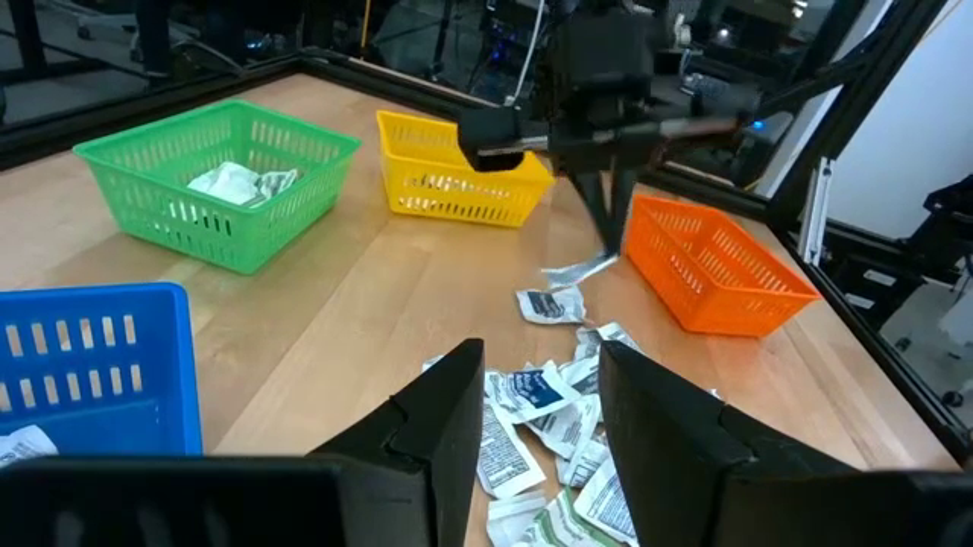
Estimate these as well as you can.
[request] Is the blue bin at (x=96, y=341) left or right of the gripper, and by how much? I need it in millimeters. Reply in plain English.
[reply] Approximately 174 mm to the left.
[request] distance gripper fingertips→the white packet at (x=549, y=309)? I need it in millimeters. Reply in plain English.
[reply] Close to 267 mm.
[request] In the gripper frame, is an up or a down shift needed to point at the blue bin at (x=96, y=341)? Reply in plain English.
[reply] To aim directly at the blue bin at (x=96, y=341), the end effector must shift, in its own frame, down.
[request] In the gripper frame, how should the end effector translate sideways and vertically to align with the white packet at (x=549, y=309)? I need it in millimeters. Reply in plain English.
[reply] It's 33 mm to the right and 94 mm down in the gripper's frame.
